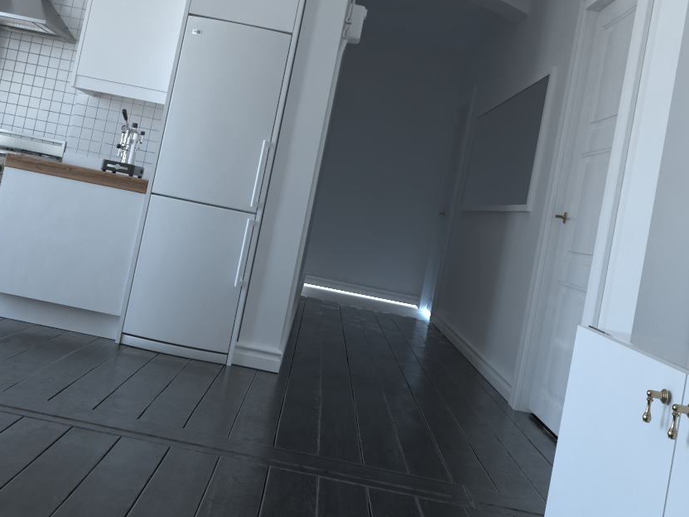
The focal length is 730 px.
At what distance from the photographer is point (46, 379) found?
3.04 metres

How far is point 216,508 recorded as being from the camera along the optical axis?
86.6 inches

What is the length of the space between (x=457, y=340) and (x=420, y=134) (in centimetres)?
335

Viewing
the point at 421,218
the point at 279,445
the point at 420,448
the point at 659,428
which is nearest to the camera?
the point at 659,428

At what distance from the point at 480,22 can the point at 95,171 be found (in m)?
4.82

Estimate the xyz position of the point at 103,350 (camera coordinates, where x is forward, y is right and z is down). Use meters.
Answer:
(3.70, -1.21, 0.46)

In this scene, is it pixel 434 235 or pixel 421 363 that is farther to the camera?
pixel 434 235

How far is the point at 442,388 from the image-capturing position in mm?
4469

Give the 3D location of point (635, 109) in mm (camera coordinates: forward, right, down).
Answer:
(3302, 1322, -676)

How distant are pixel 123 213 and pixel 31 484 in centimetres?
201

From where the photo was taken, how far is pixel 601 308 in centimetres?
335

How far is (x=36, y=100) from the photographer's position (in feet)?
15.2

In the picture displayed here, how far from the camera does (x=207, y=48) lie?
3.80 m

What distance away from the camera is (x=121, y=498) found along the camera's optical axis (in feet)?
6.98

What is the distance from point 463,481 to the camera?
290 cm

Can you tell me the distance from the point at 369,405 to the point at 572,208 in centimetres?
157

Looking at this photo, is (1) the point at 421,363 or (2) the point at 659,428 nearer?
(2) the point at 659,428

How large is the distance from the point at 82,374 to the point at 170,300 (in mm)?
754

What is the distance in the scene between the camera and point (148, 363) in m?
3.64

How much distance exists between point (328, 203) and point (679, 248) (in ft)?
21.0

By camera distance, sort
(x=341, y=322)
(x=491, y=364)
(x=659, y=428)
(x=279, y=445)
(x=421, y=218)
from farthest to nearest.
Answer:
1. (x=421, y=218)
2. (x=341, y=322)
3. (x=491, y=364)
4. (x=279, y=445)
5. (x=659, y=428)

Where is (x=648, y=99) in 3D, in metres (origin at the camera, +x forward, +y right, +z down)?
(2.68, 1.13, -0.59)

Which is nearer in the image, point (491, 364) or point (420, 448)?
point (420, 448)
